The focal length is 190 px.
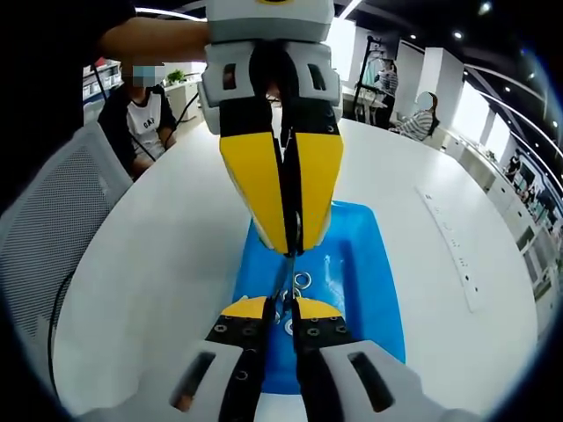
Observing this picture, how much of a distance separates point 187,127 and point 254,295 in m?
3.151

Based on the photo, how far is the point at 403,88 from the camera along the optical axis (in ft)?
8.463

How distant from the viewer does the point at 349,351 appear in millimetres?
52

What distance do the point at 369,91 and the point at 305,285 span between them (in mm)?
2157

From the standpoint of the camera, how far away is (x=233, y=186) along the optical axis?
0.901ft

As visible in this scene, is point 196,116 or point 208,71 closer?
point 208,71

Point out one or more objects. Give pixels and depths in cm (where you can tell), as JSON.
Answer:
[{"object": "container floor", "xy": [352, 265], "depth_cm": 18.8}, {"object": "mesh chair", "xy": [53, 255]}]

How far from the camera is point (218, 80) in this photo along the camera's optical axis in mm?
72

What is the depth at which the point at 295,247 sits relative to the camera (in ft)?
0.232

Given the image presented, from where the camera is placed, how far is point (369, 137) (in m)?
0.524

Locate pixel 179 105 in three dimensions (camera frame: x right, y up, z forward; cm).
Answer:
(-185.8, 196.6, 254.6)

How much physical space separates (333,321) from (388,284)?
0.259 ft

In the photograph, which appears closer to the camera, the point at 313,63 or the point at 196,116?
the point at 313,63

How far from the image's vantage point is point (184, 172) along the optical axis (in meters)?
0.295

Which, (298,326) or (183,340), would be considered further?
(183,340)

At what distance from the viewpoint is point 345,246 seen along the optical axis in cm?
20.7

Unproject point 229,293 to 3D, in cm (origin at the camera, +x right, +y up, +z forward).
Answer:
(-5.1, -7.4, 16.1)

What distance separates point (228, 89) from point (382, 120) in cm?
245.2
